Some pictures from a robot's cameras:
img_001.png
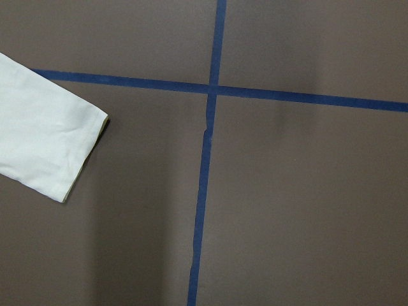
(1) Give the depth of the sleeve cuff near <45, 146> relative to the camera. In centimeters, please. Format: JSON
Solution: {"value_cm": 33.3}
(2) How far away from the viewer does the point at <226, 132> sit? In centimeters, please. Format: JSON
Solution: {"value_cm": 32.6}
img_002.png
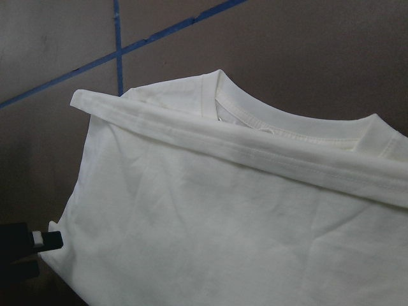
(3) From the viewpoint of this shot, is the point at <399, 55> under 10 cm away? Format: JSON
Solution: {"value": false}
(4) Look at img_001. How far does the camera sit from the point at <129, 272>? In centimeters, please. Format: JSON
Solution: {"value_cm": 34.2}
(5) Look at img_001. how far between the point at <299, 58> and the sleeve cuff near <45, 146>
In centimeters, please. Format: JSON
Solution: {"value_cm": 29.9}
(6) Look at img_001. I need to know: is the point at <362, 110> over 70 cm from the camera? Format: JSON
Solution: {"value": false}
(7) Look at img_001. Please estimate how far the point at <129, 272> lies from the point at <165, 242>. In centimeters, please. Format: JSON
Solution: {"value_cm": 5.6}
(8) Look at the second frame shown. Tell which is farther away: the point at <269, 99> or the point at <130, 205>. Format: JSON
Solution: {"value": "point at <130, 205>"}
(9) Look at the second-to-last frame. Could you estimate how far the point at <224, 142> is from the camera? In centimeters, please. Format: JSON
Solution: {"value_cm": 32.7}
